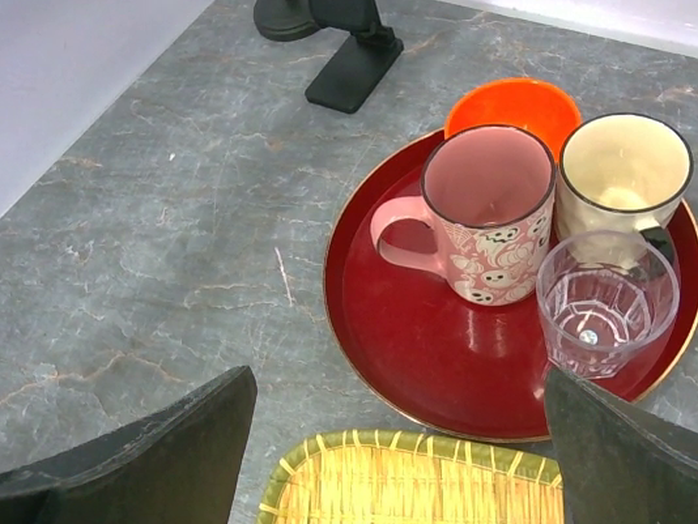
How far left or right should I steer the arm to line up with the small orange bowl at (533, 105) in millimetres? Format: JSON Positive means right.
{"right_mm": 117}

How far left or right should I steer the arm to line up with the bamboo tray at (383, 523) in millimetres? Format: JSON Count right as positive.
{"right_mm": -13}

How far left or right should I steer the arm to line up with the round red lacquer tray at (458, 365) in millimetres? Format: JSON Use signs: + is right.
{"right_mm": 44}

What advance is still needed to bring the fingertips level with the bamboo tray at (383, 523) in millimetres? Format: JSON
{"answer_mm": 37}

